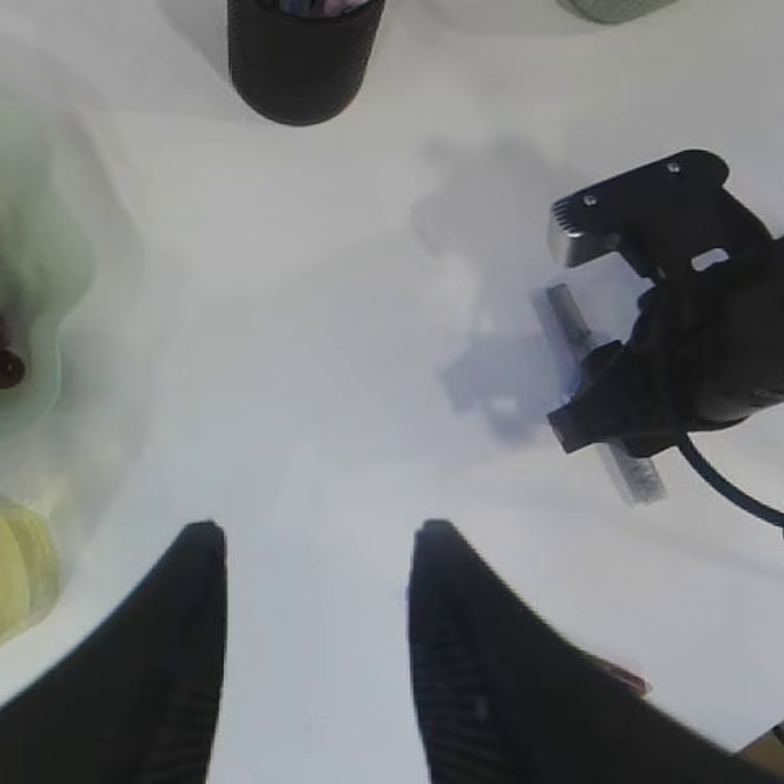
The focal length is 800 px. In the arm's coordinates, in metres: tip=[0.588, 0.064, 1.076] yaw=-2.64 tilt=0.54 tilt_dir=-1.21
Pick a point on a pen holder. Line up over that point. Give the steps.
Pen holder: at (304, 57)
Going straight down, the gripper lands at: (260, 519)
Error right in the image ≈ 0.014 m
Error up in the image ≈ 0.226 m
Image right, in the arm's axes = (cos(yaw), sin(yaw)) = (cos(-2.64), sin(-2.64)) = (-0.877, -0.481)
Image up, in the arm's axes = (-sin(yaw), cos(yaw)) = (0.481, -0.877)
Move = error right * image right + error up * image up = 0.014 * (-0.877, -0.481) + 0.226 * (0.481, -0.877) = (0.096, -0.205) m
Target = tip + move = (0.588, 0.064) + (0.096, -0.205) = (0.684, -0.141) m
Distance to move = sqrt(0.096^2 + (-0.205)^2) = 0.226 m
Lined up before moving (within 0.02 m)? 0.226 >= 0.02, so no
